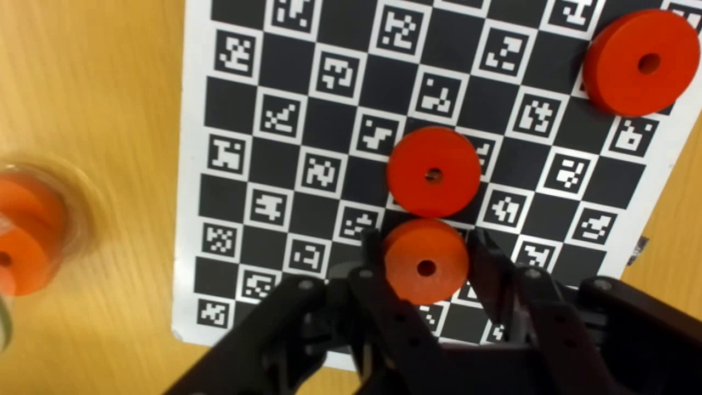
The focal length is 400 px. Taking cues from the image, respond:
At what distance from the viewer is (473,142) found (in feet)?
0.534

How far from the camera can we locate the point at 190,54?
15.4cm

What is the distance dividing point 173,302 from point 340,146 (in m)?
0.111

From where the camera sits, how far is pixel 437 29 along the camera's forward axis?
0.149m

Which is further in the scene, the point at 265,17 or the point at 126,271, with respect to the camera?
the point at 126,271

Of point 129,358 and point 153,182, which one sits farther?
point 129,358

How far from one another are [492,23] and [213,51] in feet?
0.344

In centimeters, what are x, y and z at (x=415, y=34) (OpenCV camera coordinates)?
(2.3, -6.1, 15.0)

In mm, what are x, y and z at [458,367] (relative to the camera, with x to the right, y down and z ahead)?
(23, 36, 88)

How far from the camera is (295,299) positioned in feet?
0.366

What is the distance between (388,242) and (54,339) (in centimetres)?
17.9

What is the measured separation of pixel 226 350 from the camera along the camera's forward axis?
0.092m

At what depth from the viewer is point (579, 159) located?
0.539 feet

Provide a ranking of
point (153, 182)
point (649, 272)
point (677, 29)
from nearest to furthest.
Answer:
point (677, 29) → point (153, 182) → point (649, 272)

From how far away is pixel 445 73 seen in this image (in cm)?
15.4

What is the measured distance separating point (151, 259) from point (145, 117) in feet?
0.222

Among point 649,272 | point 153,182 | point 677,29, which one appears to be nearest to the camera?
point 677,29

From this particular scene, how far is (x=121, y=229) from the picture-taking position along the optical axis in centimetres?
18.5

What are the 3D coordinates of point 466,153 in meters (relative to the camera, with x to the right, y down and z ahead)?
(0.043, -0.018, 0.152)

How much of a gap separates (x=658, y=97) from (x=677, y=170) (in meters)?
0.063

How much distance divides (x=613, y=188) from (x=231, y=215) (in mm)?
163

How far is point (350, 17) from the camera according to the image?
14.8 cm
